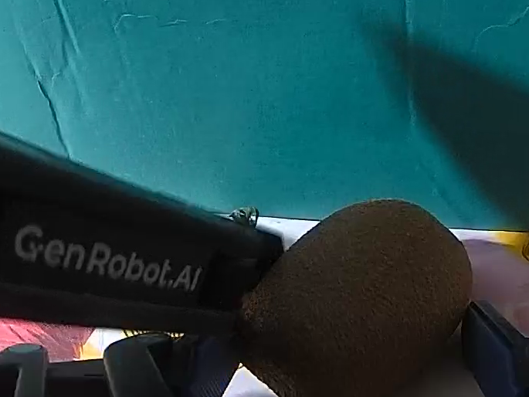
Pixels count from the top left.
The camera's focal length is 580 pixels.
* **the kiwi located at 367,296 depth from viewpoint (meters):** 0.12
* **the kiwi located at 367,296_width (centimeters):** 5
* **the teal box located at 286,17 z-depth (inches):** 6
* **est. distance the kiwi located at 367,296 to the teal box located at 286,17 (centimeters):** 8
